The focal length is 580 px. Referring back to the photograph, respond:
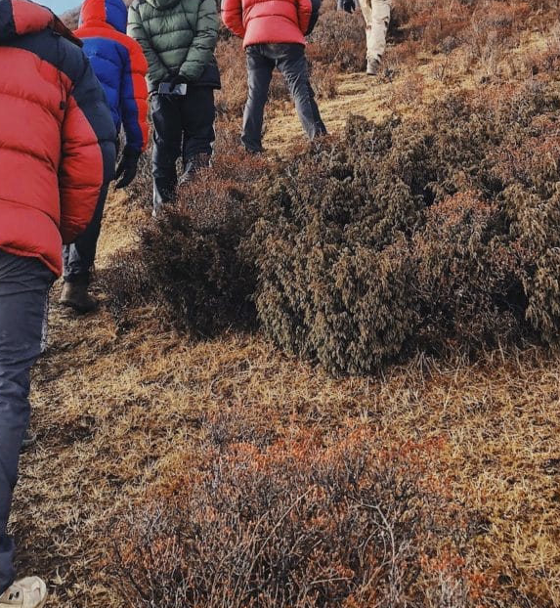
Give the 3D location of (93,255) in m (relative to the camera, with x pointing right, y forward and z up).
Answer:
(-1.37, 4.15, 0.36)

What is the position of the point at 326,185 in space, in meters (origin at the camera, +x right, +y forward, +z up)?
(0.30, 3.63, 0.76)

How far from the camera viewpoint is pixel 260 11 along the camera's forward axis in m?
5.02

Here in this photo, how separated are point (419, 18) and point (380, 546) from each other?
9.31 metres

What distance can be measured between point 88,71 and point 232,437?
65.1 inches

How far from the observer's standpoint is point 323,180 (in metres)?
3.73

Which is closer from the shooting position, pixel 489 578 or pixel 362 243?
pixel 489 578

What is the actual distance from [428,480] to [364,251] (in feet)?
3.90

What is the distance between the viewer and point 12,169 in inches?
77.9

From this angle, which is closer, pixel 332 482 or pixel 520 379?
pixel 332 482

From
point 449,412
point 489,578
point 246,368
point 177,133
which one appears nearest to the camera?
point 489,578

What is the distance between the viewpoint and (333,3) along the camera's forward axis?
12.2 meters

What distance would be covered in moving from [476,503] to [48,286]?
1.69 meters

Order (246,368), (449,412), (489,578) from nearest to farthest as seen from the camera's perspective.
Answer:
(489,578), (449,412), (246,368)

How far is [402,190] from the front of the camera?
3.38 m

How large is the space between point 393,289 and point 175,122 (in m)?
2.71

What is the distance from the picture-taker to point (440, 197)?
11.1ft

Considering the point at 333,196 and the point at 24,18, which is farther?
the point at 333,196

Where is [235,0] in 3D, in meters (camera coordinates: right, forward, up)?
(-0.43, 5.31, 2.95)

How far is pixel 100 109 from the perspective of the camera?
2.37 m

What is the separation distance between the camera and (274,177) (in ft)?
12.9

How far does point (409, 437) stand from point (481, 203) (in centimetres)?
135

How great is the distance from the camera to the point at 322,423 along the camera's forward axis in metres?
2.61
